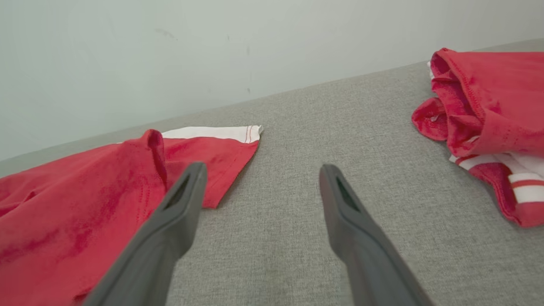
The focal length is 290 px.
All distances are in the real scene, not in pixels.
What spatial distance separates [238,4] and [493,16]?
1.569 feet

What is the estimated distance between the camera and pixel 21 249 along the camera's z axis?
21.0cm

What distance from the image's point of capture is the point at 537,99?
187mm

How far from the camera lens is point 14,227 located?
8.14 inches

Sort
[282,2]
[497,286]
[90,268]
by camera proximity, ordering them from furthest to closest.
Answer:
1. [282,2]
2. [90,268]
3. [497,286]

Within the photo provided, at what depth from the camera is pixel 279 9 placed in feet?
1.751

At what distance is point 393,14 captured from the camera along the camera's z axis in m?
0.527

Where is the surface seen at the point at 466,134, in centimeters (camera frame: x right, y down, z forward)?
(14.0, -1.3, 20.9)

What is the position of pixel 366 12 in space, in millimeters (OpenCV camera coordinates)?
(178, -264, 528)

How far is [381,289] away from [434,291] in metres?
0.118

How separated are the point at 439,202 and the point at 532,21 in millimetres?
575

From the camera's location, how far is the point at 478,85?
0.716 feet

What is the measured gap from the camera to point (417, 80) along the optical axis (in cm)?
29.3

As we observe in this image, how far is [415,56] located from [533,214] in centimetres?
50.8

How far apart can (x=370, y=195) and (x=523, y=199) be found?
0.085 meters

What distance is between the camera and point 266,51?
59.4 cm

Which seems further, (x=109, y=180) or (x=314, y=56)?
(x=314, y=56)

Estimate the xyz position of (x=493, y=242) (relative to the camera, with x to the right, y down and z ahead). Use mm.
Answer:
(124, 50, 166)

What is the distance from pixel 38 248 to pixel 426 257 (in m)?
0.266

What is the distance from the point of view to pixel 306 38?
1.874ft

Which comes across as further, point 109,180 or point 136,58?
point 136,58

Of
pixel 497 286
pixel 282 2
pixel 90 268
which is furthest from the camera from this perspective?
pixel 282 2

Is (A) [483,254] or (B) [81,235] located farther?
(B) [81,235]
